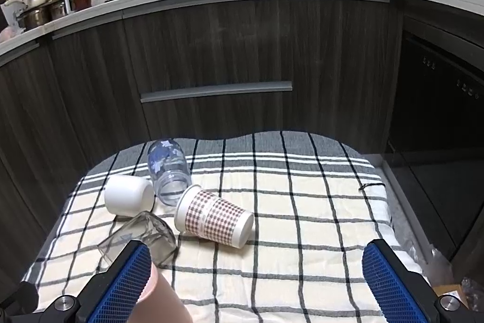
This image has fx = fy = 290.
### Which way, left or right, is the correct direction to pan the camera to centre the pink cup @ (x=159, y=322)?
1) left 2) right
1

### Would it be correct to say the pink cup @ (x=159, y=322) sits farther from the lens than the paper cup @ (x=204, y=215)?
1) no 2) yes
1

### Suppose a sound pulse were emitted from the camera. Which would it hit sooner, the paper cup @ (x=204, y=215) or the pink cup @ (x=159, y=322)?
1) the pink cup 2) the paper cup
1

